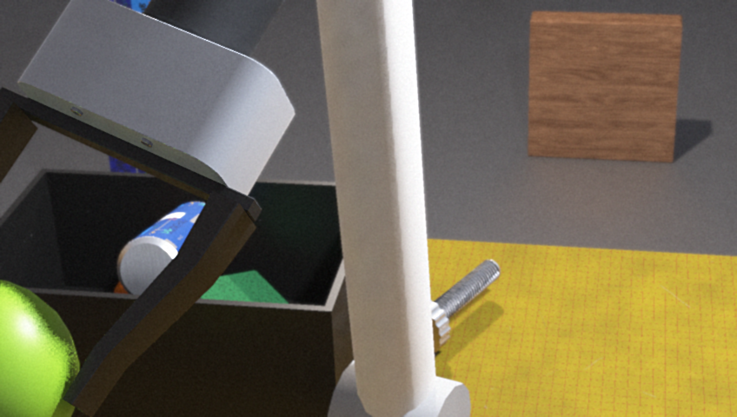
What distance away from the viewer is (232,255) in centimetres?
54.3

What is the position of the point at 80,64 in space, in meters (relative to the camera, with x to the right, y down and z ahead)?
(-0.114, -0.057, 0.550)

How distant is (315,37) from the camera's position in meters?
4.248

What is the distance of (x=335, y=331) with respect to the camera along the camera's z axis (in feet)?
3.340

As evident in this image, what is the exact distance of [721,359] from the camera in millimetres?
1138

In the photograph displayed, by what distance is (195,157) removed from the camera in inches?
20.66

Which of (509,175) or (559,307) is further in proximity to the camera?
(509,175)

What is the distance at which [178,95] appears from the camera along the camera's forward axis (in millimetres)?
536

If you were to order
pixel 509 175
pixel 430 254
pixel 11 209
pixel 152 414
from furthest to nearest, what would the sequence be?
pixel 509 175
pixel 430 254
pixel 11 209
pixel 152 414

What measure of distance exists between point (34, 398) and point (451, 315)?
69.8cm

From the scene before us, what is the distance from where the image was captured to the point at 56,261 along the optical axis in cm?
125.4

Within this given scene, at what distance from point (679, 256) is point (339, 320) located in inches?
15.72

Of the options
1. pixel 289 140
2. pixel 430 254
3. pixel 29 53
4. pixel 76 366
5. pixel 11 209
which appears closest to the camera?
pixel 76 366

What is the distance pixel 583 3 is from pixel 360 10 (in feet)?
12.433

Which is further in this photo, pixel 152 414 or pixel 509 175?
pixel 509 175

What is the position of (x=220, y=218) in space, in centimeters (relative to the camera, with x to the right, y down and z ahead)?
(-5.6, 0.4, 52.6)

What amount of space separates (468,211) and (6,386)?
276.2cm

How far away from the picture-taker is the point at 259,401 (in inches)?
41.41

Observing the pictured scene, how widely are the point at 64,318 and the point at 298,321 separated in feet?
0.593

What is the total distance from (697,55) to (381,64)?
11.171ft

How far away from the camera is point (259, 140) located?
1.801 ft

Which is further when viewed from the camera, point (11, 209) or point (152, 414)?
point (11, 209)

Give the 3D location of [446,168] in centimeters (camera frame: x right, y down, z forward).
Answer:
(19.1, -9.7, 343.1)
